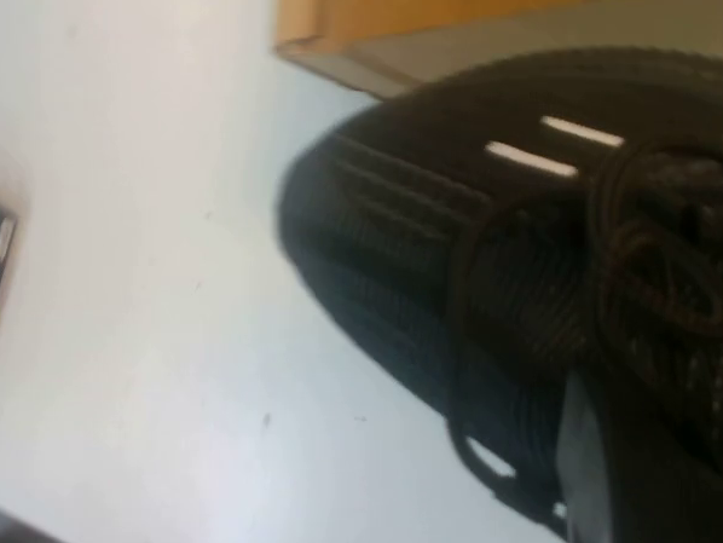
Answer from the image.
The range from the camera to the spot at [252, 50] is 20 inches.
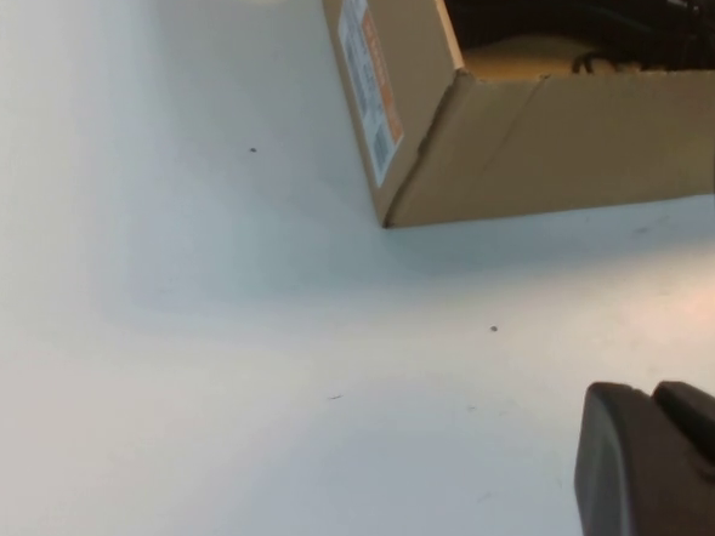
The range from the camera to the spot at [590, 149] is 14 inches.
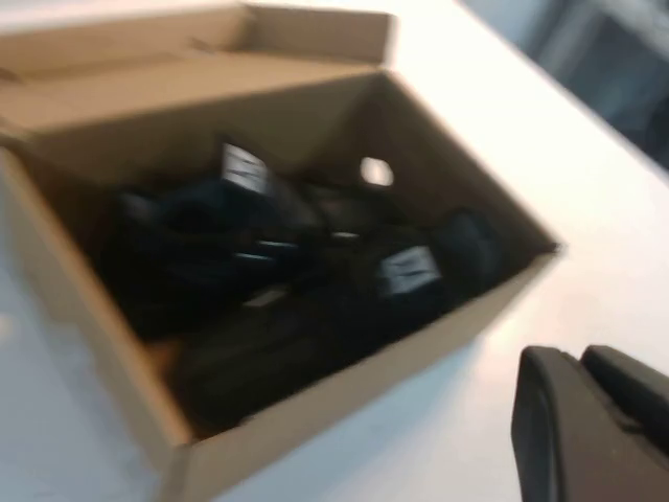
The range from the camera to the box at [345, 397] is 16 inches.
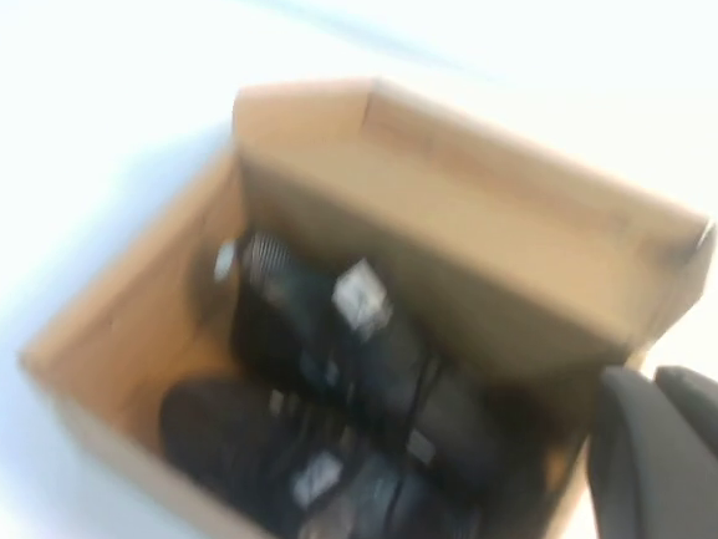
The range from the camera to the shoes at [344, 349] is 20 inches.
